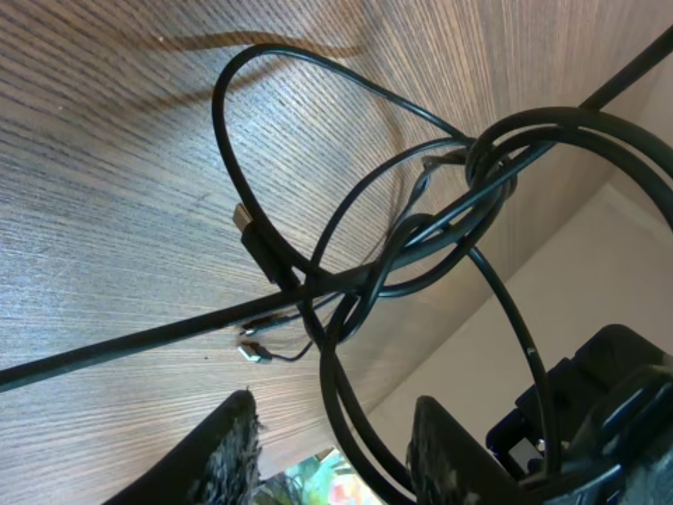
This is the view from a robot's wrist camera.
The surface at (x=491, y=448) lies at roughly 17 centimetres from the camera.
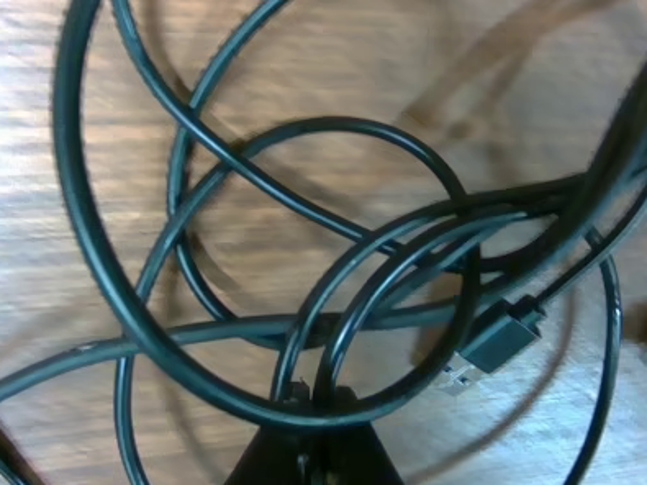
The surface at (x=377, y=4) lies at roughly 12 centimetres from the camera.
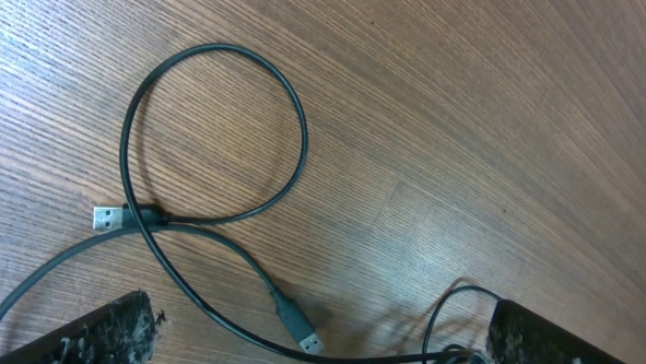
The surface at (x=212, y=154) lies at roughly 20 centimetres from the camera.
